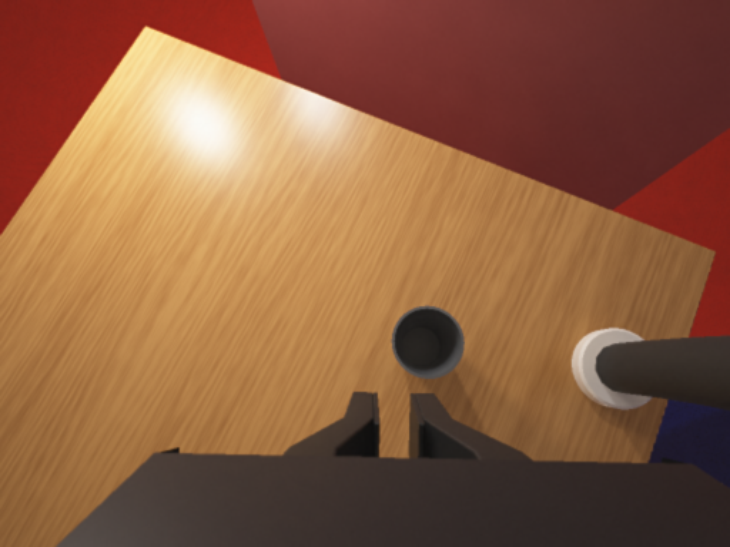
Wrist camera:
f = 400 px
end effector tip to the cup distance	14 in
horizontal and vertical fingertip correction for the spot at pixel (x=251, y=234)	6 in to the left, 3 in up
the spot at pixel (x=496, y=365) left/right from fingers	6 in to the right
